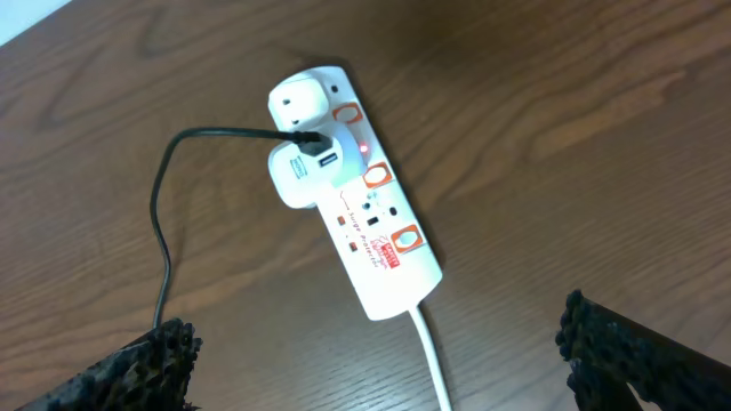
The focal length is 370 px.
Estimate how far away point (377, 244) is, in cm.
28.3
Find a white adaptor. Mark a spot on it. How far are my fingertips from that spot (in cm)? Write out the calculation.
Where the fingertips would meet: pixel (361, 339), depth ≈ 9.5 cm
White adaptor: pixel (340, 180), depth ≈ 26.2 cm
Ahead = object depth − fingertip depth = 26.2 − 9.5 = 16.7 cm
Right of the fingertips ≈ -1.5 cm
Down from the fingertips ≈ -5.1 cm
Straight-line distance = √(ahead² + right² + down²) = √(16.7² + (-1.5)² + (-5.1)²) = 17.5 cm
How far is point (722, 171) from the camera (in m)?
0.259
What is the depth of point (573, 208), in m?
0.280
